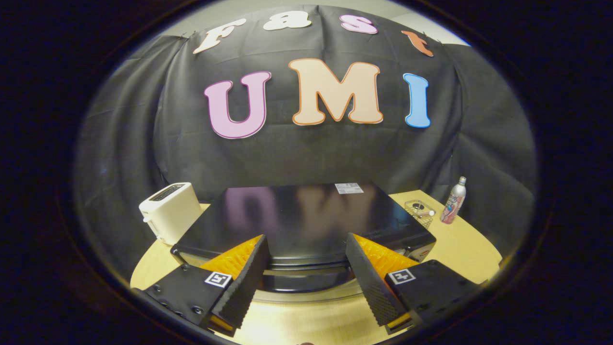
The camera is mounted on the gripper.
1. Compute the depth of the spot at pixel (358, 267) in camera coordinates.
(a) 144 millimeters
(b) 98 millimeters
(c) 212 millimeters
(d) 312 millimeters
b
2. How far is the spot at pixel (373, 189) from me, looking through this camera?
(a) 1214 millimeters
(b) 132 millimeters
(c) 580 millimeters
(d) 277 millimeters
d
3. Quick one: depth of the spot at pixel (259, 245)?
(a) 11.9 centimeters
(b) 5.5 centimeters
a
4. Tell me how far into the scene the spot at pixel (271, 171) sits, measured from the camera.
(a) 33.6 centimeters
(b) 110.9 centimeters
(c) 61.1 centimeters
c
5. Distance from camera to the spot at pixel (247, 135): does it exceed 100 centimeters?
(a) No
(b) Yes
a
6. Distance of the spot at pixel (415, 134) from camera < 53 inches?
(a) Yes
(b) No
a
